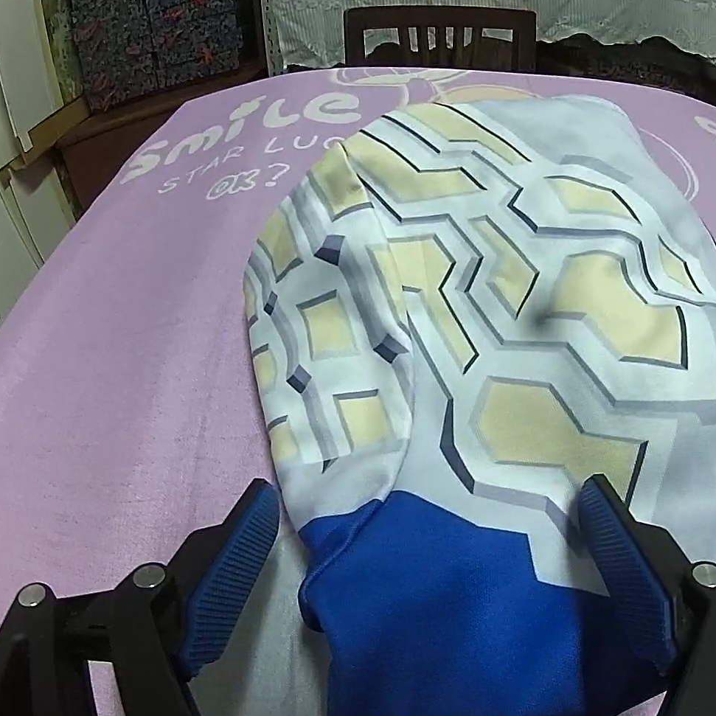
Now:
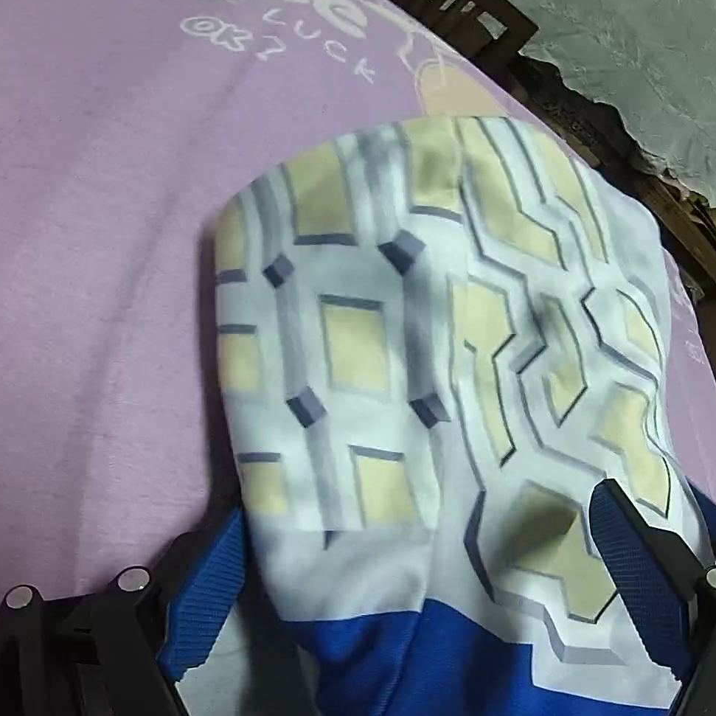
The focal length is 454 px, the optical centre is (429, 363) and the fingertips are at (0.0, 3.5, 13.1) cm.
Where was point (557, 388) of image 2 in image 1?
[507, 287]
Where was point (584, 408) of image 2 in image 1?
[538, 292]
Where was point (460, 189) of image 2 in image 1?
[365, 185]
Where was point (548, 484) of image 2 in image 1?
[511, 374]
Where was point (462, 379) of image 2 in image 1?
[414, 315]
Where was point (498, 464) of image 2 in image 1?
[461, 372]
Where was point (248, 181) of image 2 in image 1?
[247, 261]
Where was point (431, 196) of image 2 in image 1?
[345, 202]
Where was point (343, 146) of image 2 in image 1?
[284, 206]
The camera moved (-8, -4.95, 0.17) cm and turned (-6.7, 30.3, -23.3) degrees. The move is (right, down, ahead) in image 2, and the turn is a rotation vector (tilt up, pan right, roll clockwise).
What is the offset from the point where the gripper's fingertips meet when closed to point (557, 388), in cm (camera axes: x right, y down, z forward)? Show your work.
In image 1: (507, 287)
Lens distortion: small
Without the rotation = (507, 287) rotated by (6.7, -30.3, 23.3) degrees = (303, 217)
Shift in x = 303 - 557 = -254 px
Pixels from centre = 303 - 429 = -126 px
Depth = (focal length * move right - pixels from centre * move ahead) / shift = (454 * (-8) - (-126) * 0.17) / (-254) = (-3632 - (-21.42)) / (-254) = -3610.58 / (-254) = 14.2 cm
Right of the camera = (x - centre x) * depth / focal length = (557 - 429) * 14.2 / 454 = 4.0 cm
Down from the camera = (y - centre y) * depth / focal length = (388 - 363) * 14.2 / 454 = 0.8 cm
Offset = (right, down, depth) - fingertips = (4.0, 0.8, 14.2) - (0.0, 3.5, 13.1) = (4.0, -2.7, 1.1) cm
Would closing now pinch that exact spot? no
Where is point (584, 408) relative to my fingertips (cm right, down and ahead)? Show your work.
In image 1: (538, 292)
Lens distortion: small
Without the rotation = (538, 292) rotated by (6.7, -30.3, 23.3) degrees = (330, 237)
Shift in x = 330 - 584 = -254 px
Pixels from centre = 330 - 429 = -99 px
Depth = (focal length * move right - pixels from centre * move ahead) / shift = (454 * (-8) - (-99) * 0.17) / (-254) = (-3632 - (-16.83)) / (-254) = -3615.17 / (-254) = 14.2 cm
Right of the camera: about 5.1 cm
Down from the camera: about 1.5 cm
Offset = (right, down, depth) - fingertips = (5.1, 1.5, 14.2) - (0.0, 3.5, 13.1) = (5.1, -2.0, 1.1) cm
Would closing now pinch that exact spot? no
